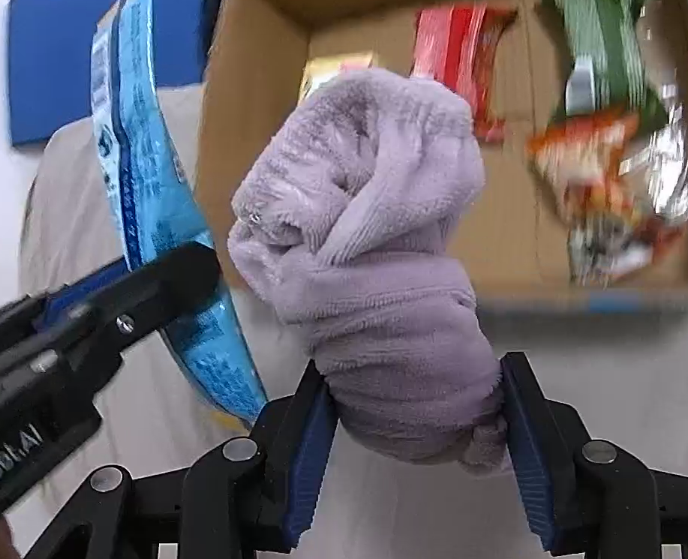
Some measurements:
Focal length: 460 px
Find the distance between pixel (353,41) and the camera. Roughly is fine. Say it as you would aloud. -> Thirty-five centimetres.
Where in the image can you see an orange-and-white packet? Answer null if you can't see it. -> (603,185)
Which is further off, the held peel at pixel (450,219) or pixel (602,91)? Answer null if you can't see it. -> null
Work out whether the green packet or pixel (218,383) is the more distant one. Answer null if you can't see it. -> The green packet.
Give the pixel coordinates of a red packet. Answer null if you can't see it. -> (461,47)
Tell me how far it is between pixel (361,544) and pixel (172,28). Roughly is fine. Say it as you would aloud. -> Eighty-eight centimetres.
